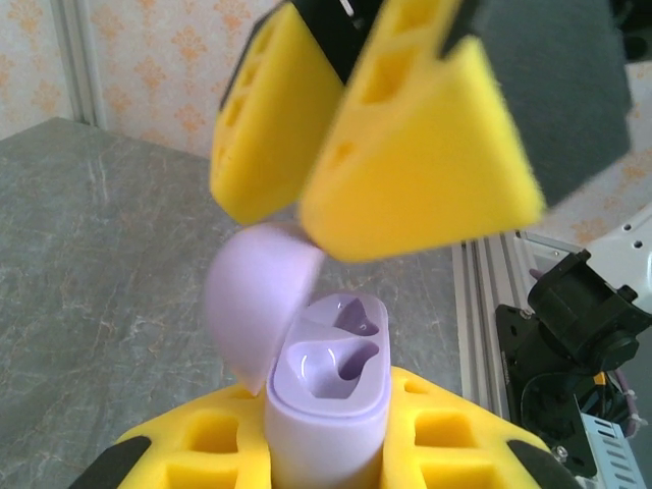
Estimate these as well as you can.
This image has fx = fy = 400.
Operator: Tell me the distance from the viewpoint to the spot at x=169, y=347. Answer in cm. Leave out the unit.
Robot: 38.1
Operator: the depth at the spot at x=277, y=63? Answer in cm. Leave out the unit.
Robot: 11.2
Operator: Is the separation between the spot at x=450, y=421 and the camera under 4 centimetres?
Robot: No
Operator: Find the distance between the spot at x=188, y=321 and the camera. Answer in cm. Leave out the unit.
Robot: 41.0
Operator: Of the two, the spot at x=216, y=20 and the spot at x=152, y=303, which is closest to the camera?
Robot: spot at x=152, y=303
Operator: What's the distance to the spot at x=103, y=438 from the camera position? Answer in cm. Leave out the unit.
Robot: 30.8
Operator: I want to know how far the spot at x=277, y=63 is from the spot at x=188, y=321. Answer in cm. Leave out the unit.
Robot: 34.7
